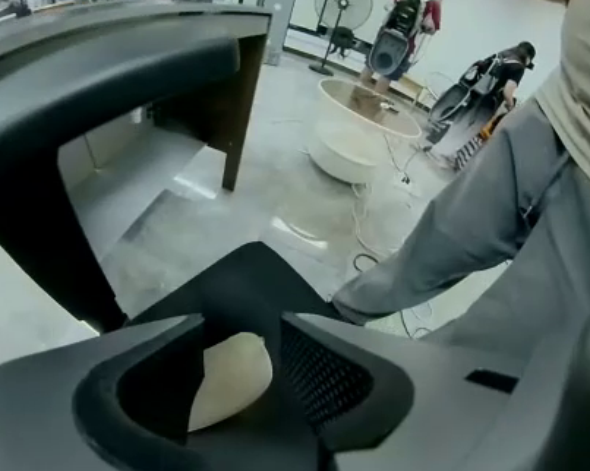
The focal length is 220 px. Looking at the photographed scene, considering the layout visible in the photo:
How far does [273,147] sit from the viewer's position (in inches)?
52.48

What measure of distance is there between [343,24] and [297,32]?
83.1cm

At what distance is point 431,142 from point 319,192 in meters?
2.120

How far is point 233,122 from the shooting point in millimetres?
749

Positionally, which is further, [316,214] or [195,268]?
[316,214]

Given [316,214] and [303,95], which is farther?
[303,95]

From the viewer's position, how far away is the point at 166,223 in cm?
81.3

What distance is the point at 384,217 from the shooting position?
4.173ft

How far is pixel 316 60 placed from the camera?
3328mm

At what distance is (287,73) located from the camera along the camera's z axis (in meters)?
2.411

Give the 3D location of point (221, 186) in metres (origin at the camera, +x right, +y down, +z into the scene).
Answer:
(-0.351, -0.237, 1.014)

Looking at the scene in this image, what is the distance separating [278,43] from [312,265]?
9.446 feet

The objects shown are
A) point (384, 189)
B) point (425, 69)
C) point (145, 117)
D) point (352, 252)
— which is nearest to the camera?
point (145, 117)

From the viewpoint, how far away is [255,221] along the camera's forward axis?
97.1cm

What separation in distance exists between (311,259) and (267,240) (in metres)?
0.202

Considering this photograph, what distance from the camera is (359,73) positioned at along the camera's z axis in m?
3.348

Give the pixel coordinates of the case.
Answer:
(229, 381)

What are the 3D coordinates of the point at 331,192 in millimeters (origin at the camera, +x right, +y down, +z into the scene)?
(208, -238, 1245)
